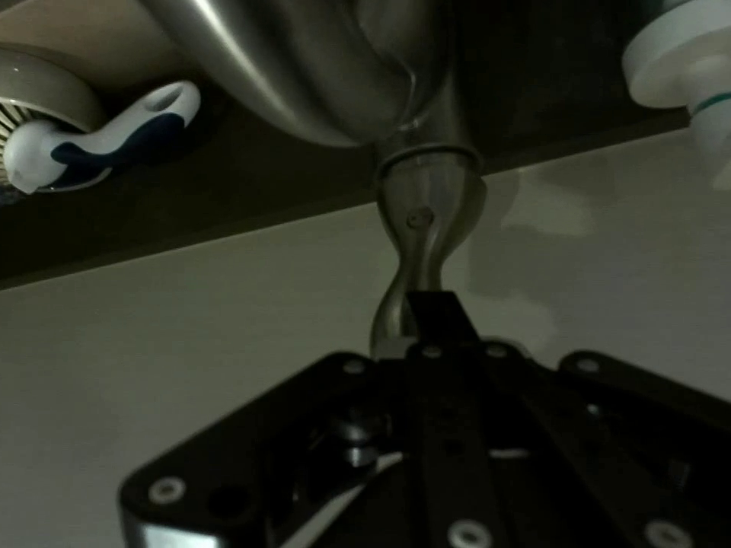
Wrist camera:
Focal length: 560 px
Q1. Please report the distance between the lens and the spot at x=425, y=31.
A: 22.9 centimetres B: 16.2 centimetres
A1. A

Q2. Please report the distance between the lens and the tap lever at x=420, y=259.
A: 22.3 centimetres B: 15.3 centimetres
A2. A

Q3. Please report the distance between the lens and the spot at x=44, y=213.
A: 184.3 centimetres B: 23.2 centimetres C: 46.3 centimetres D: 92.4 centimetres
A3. C

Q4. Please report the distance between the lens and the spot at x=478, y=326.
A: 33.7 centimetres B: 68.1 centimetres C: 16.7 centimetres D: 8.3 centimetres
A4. A

